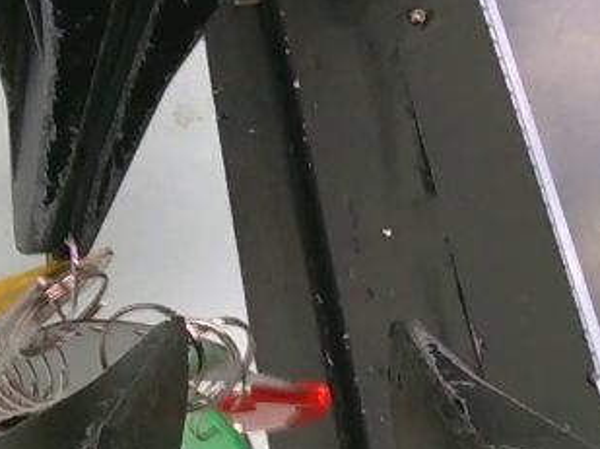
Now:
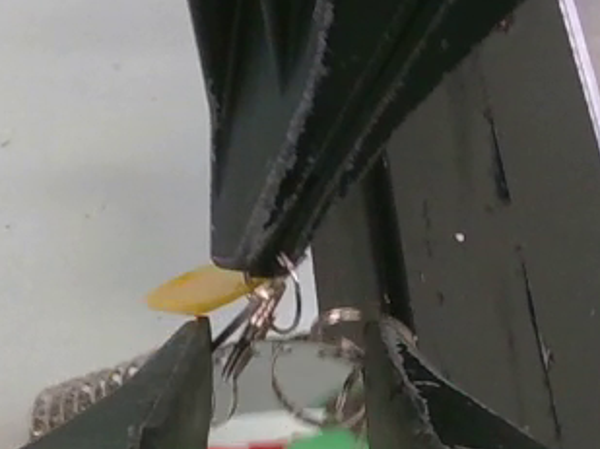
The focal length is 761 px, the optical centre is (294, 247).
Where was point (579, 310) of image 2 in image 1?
[509, 297]
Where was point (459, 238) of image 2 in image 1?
[386, 233]
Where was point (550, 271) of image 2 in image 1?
[479, 260]
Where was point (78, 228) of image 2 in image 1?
out of view
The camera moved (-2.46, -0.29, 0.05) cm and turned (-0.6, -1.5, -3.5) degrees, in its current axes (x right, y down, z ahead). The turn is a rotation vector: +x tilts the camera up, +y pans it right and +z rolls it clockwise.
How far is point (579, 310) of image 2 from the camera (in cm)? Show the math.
Same point in image 1: (509, 297)
Lens distortion: small
Without the rotation = (509, 297) rotated by (0.6, 1.5, 3.5) degrees = (527, 303)
Shift in x = 527 - 579 = -52 px
Pixels from centre = 527 - 294 = 233 px
Depth = (focal length * move right - pixels from centre * move ahead) / shift = (761 * (-2.46) - 233 * 0.05) / (-52) = (-1872.06 - 11.65) / (-52) = -1883.71 / (-52) = 36.2 cm
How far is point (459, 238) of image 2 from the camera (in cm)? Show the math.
Same point in image 1: (386, 233)
Lens distortion: small
Without the rotation = (386, 233) rotated by (0.6, 1.5, 3.5) degrees = (407, 231)
Shift in x = 407 - 459 = -52 px
Pixels from centre = 407 - 294 = 113 px
Depth = (focal length * move right - pixels from centre * move ahead) / shift = (761 * (-2.46) - 113 * 0.05) / (-52) = (-1872.06 - 5.65) / (-52) = -1877.71 / (-52) = 36.1 cm
